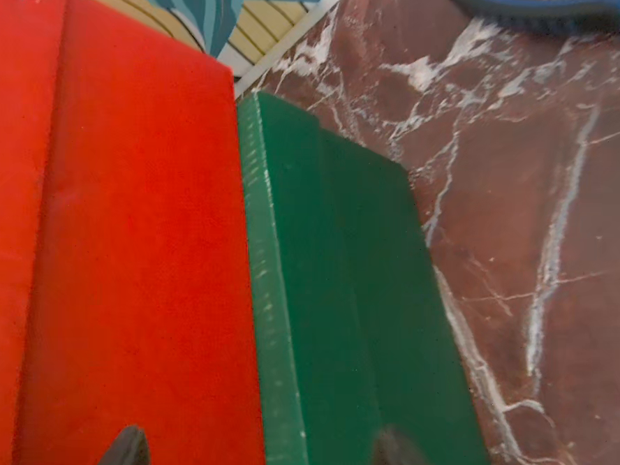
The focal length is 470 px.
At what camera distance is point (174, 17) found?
0.379m

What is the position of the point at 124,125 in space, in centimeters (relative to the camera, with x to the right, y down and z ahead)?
(-6.7, -3.6, 16.0)

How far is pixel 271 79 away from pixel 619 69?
9.66 inches

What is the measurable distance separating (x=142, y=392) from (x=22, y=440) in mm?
33

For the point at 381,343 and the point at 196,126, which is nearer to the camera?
the point at 196,126

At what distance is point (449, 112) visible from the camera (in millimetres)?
270

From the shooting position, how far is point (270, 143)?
0.626ft

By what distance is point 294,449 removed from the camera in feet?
0.505

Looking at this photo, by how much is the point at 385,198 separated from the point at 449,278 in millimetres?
50

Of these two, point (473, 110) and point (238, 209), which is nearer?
point (238, 209)

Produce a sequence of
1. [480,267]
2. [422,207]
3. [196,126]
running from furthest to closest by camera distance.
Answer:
[422,207], [480,267], [196,126]

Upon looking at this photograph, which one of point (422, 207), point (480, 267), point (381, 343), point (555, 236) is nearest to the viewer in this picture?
point (381, 343)

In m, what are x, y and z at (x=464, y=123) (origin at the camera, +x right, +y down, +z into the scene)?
(0.082, -0.056, 0.263)

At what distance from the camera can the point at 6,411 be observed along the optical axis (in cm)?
11.3

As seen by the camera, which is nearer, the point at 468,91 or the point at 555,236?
the point at 555,236

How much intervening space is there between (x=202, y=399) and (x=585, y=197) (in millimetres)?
180

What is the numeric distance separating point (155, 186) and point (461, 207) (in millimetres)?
164

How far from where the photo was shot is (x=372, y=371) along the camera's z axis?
188mm

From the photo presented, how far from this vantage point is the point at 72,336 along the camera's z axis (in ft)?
0.425

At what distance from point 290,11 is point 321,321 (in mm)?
305

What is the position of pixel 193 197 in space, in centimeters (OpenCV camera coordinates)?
(-4.4, -1.3, 17.2)

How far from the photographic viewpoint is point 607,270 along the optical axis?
0.695 feet

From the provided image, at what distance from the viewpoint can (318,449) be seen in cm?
15.4
